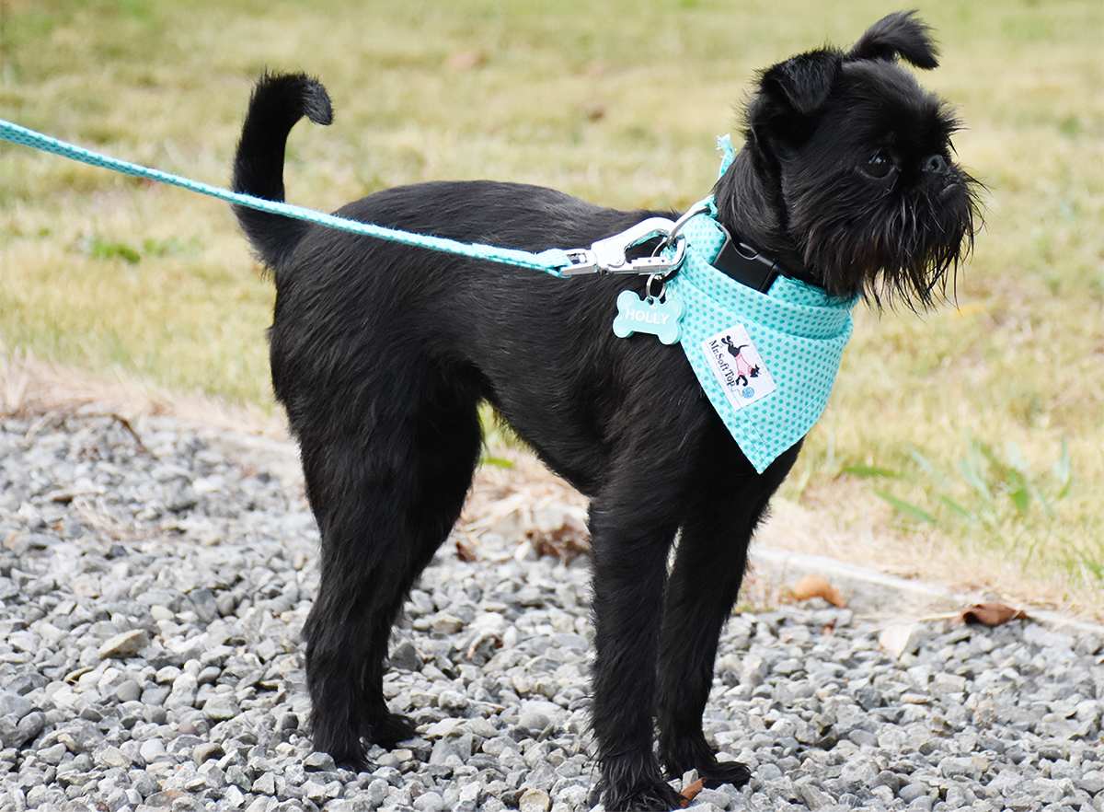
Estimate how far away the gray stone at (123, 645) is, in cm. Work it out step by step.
Opposite edges: (98, 653), (148, 638)
Actual size ≈ 15.2 cm
Size in the image = √((148 - 98)² + (653 - 638)²) = 52 px
Focal length ≈ 1180 px
Distance = focal length × actual size / size in the image = 1180 × 15.2 / 52 = 344.9 cm
